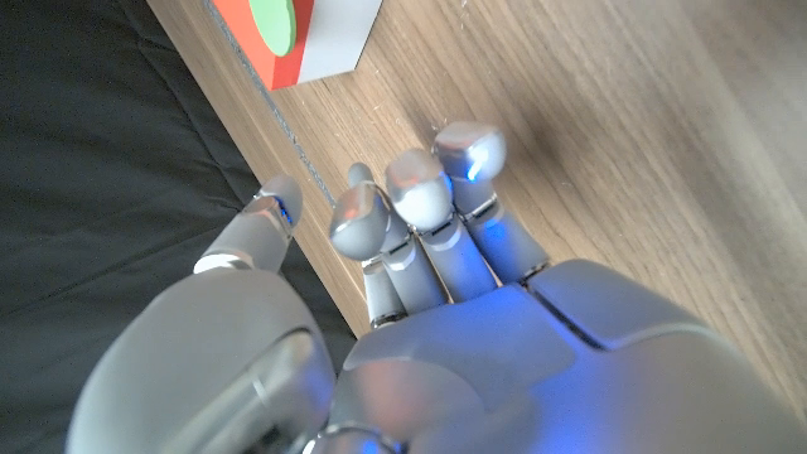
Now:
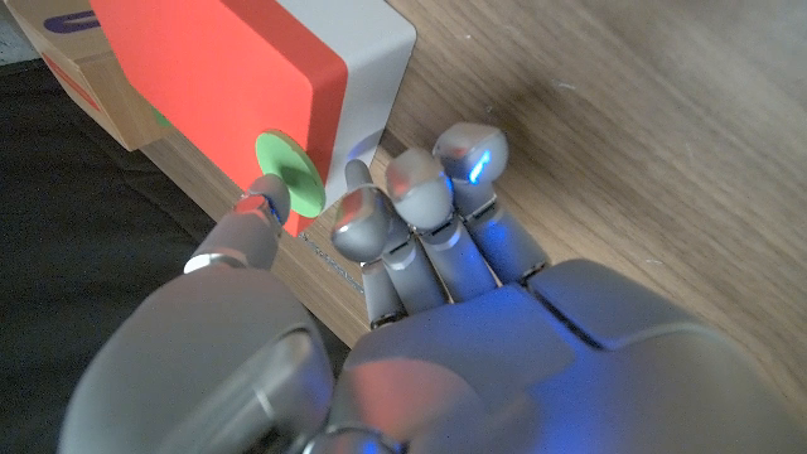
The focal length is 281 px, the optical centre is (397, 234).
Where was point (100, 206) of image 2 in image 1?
[110, 63]
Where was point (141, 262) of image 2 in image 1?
[139, 130]
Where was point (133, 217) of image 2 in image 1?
[139, 85]
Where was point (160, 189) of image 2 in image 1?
[172, 67]
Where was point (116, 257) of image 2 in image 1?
[116, 117]
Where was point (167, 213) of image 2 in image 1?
[173, 92]
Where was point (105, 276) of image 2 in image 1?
[101, 131]
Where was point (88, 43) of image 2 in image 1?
out of view
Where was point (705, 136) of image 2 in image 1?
[620, 50]
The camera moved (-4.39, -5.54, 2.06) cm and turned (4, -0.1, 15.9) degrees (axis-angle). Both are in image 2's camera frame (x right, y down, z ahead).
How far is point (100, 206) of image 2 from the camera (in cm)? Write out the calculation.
Same point in image 1: (110, 63)
Lens distortion: small, but non-square pixels can throw off triangulation
Depth: about 56.1 cm
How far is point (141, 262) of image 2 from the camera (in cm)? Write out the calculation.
Same point in image 1: (139, 130)
Lens distortion: small, but non-square pixels can throw off triangulation
Depth: about 54.9 cm
